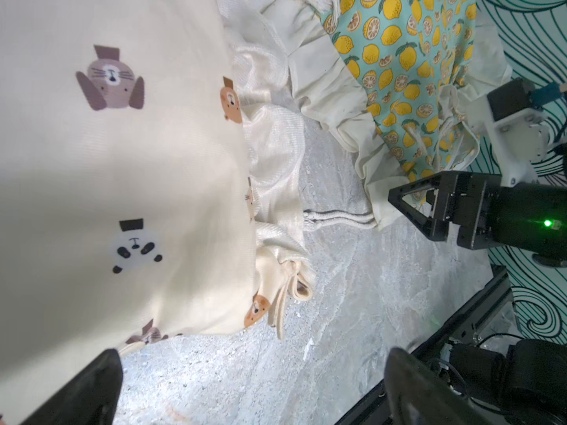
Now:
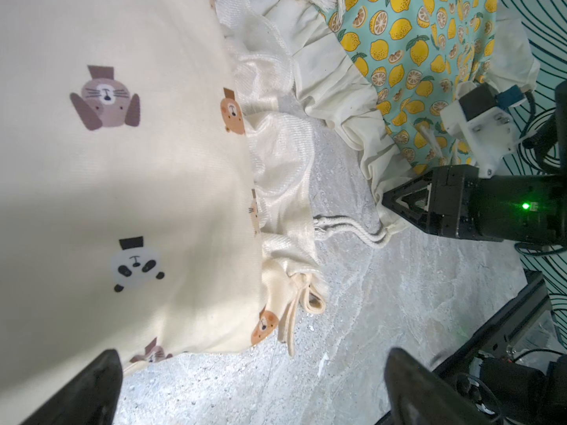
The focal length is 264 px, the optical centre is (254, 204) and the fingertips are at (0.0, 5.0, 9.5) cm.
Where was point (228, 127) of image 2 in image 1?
[227, 115]
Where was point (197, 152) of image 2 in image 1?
[198, 138]
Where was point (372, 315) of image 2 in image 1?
[354, 303]
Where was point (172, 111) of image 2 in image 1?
[175, 96]
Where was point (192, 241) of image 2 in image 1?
[190, 226]
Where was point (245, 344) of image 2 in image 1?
[238, 326]
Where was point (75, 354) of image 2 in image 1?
[74, 333]
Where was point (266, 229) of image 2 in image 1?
[258, 218]
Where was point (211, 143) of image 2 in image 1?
[211, 130]
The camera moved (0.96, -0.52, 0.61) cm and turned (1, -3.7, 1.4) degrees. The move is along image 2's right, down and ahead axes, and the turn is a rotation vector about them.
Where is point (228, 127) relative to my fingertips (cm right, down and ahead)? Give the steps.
Match in image 1: (227, 115)
Lens distortion: small
With the camera's turn undone = (227, 115) rotated by (-1, 3.7, -1.4) degrees = (242, 121)
Shift in x = 242 - 228 = 14 px
Pixels from centre = 242 - 254 = -12 px
Depth = (focal length × move right - pixels from centre × move ahead) / shift = (264 × 0.96 - (-12) × 0.61) / 14 = (253.44 - (-7.32)) / 14 = 260.76 / 14 = 18.6 cm
Right of the camera ≈ -1.8 cm
Down from the camera ≈ -5.1 cm
From the fingertips = (right, down, depth) - fingertips = (-1.8, -5.1, 18.6) - (0.0, 5.0, 9.5) = (-1.8, -10.1, 9.1) cm
Between the fingers? no
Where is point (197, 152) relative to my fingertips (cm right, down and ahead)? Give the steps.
Match in image 1: (198, 138)
Lens distortion: small
With the camera's turn undone = (198, 138) rotated by (-1, 3.7, -1.4) degrees = (214, 145)
Shift in x = 214 - 197 = 17 px
Pixels from centre = 214 - 254 = -40 px
Depth = (focal length × move right - pixels from centre × move ahead) / shift = (264 × 0.96 - (-40) × 0.61) / 17 = (253.44 - (-24.4)) / 17 = 277.84 / 17 = 16.3 cm
Right of the camera ≈ -3.5 cm
Down from the camera ≈ -3.0 cm
From the fingertips = (right, down, depth) - fingertips = (-3.5, -3.0, 16.3) - (0.0, 5.0, 9.5) = (-3.5, -8.0, 6.8) cm
Between the fingers? no
